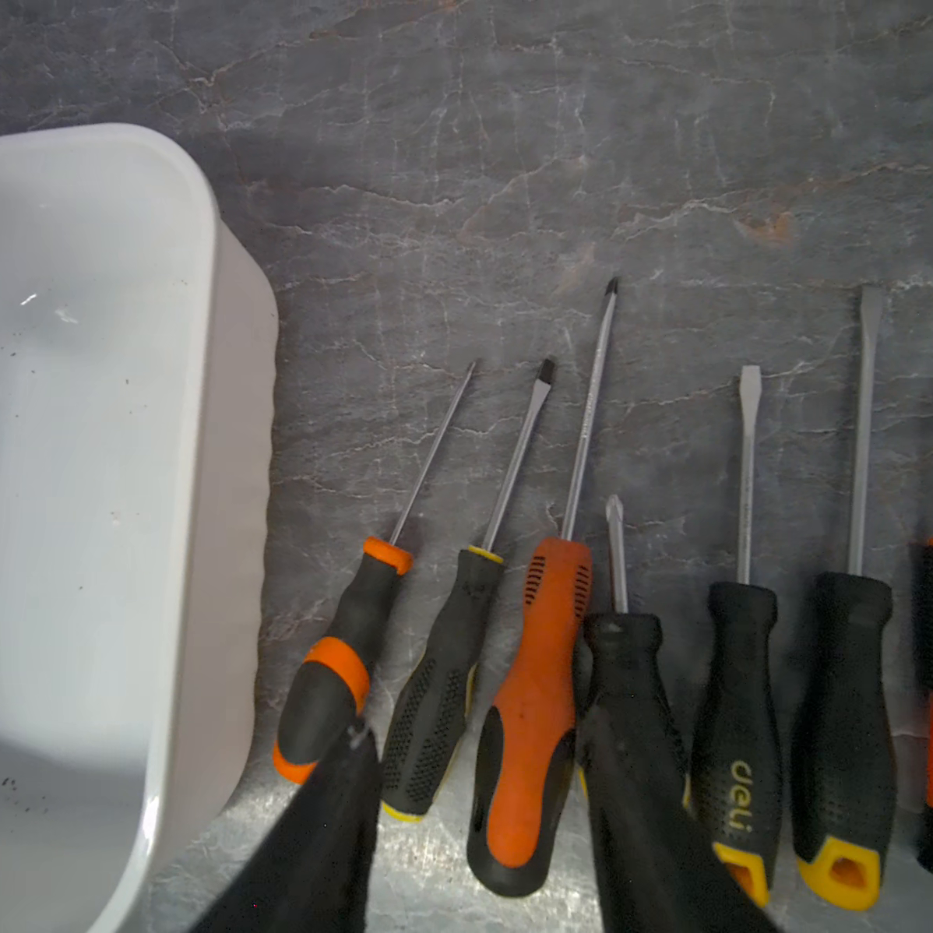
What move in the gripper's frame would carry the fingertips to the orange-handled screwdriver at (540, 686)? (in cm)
2 centimetres to the right / 5 centimetres down / 6 centimetres forward
